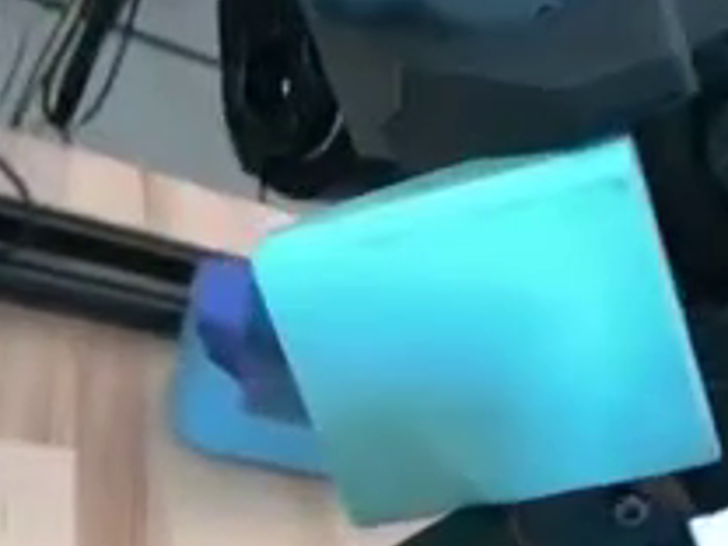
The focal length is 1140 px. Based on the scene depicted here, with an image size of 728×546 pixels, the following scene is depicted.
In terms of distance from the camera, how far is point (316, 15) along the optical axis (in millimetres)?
160

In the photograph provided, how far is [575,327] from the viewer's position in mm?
100

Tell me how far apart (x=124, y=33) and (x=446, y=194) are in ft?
5.418

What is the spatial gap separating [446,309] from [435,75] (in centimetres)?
4.0

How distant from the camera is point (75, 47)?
4.920 ft

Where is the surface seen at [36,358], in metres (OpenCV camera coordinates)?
(-0.167, 0.048, 0.670)

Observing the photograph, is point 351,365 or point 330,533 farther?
point 330,533

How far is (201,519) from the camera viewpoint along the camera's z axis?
2.019 feet

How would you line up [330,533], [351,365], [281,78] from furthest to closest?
[330,533], [281,78], [351,365]

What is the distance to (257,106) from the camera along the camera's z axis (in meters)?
0.304

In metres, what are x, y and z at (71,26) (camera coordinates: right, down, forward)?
(-0.338, -0.298, 1.561)

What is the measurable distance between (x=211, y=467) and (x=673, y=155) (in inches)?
19.97

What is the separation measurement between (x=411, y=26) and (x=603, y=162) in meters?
0.067

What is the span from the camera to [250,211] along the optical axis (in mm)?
894

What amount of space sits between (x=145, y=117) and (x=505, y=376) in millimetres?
2979

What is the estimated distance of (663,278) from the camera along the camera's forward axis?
9.7 cm

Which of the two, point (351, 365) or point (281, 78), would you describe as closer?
point (351, 365)

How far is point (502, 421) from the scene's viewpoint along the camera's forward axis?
0.343ft

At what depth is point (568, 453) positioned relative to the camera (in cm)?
10.3

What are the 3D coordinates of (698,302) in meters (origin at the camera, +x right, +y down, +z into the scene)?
(0.053, 0.004, 0.177)

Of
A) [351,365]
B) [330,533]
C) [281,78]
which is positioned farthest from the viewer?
[330,533]
